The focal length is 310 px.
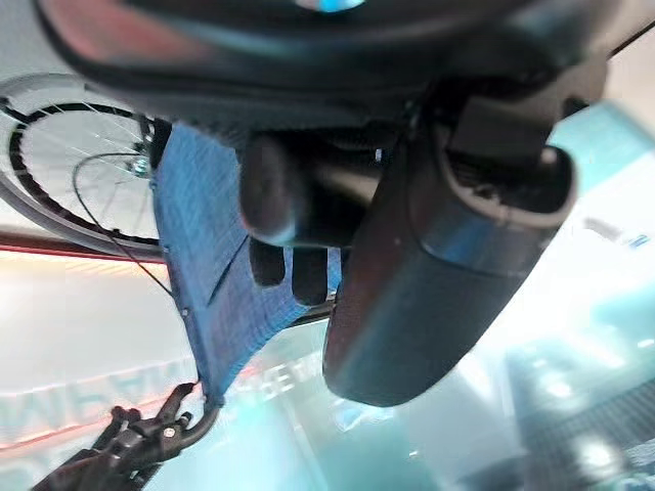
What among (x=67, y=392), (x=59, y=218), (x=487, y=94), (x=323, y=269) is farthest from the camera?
(x=67, y=392)

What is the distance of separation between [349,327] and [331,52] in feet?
0.160

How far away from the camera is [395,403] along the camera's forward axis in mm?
78

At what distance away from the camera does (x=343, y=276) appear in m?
0.070

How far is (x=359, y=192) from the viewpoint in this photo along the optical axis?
6.6cm

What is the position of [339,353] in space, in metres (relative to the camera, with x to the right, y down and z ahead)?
(-0.001, 0.022, 0.072)

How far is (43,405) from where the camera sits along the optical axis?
803 millimetres

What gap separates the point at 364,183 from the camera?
6.6cm

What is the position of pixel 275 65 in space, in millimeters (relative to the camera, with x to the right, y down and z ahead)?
(-9, -26, 43)

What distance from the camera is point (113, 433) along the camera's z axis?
36.6 cm

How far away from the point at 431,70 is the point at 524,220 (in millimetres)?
24

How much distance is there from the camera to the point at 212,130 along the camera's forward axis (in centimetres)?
6.1

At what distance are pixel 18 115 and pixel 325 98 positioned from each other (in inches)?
31.96

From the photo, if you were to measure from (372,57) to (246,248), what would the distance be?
31.7 cm

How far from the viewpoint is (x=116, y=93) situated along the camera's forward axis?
49 mm

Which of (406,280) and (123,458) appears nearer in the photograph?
(406,280)

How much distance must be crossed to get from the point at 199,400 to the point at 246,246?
0.832 feet

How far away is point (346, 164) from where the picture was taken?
0.211 ft

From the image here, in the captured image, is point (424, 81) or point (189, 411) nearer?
point (424, 81)

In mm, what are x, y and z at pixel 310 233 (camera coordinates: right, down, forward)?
(-7, -5, 68)

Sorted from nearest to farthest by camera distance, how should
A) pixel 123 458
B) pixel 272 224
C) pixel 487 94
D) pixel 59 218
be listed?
pixel 487 94 < pixel 272 224 < pixel 123 458 < pixel 59 218

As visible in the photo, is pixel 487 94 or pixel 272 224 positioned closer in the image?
pixel 487 94

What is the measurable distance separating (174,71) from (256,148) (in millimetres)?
21
